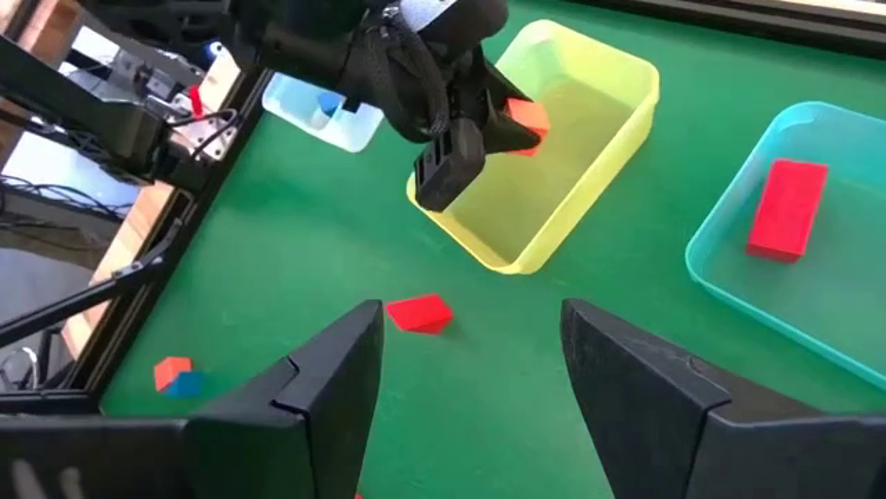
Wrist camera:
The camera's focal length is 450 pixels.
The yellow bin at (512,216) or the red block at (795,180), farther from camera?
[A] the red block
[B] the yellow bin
B
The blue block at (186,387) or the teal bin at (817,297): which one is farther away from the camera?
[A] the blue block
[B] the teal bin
A
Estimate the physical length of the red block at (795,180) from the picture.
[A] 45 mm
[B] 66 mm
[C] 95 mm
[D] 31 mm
B
